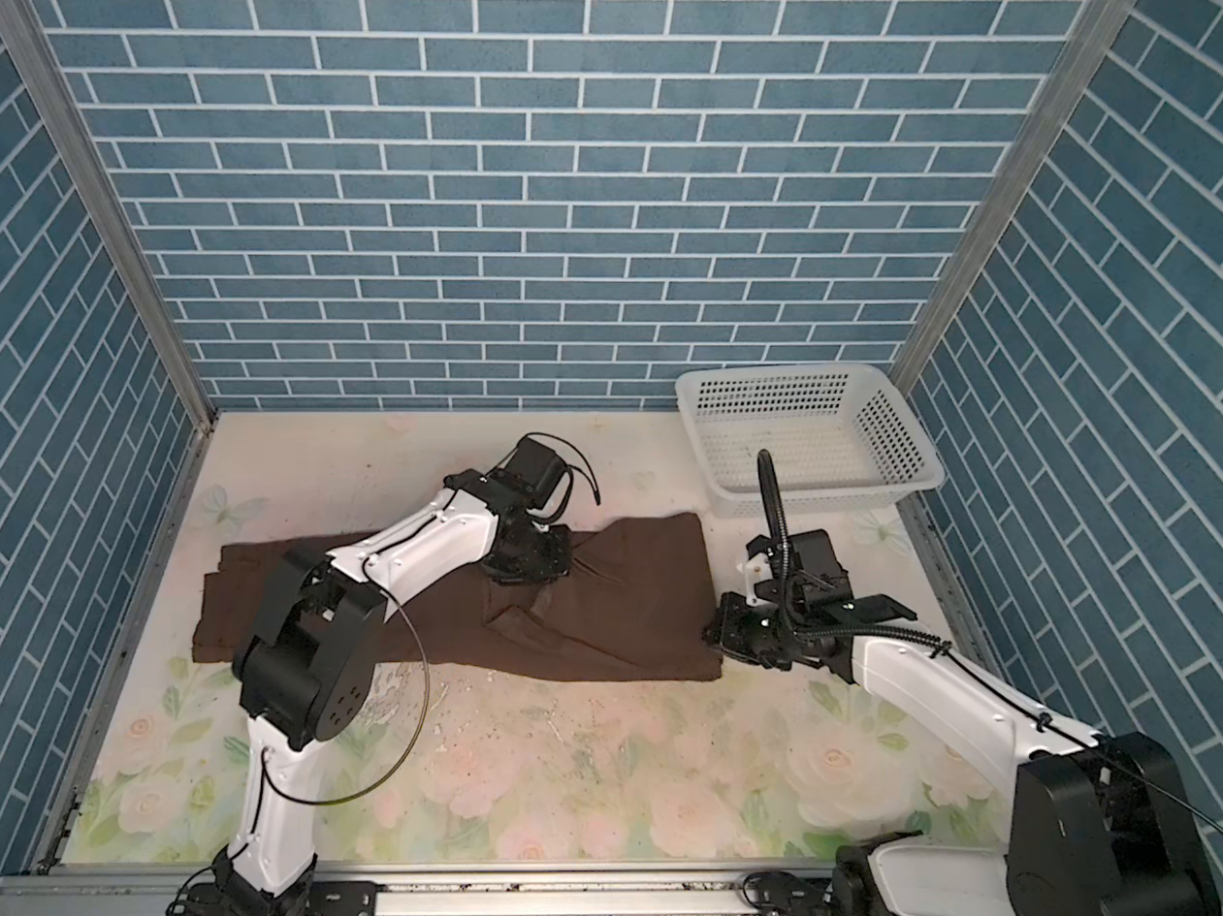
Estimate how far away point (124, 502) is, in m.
1.03
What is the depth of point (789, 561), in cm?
72.2
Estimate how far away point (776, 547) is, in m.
0.73
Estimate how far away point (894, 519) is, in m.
1.10
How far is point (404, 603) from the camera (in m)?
0.61
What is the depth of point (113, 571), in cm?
100.2
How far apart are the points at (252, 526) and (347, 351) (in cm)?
32.1
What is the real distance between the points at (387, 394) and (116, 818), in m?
0.72
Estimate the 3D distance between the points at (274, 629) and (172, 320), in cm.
76.6
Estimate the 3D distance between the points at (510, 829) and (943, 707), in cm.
48.8
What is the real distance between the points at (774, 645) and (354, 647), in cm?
45.8
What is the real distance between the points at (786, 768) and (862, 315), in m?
0.70
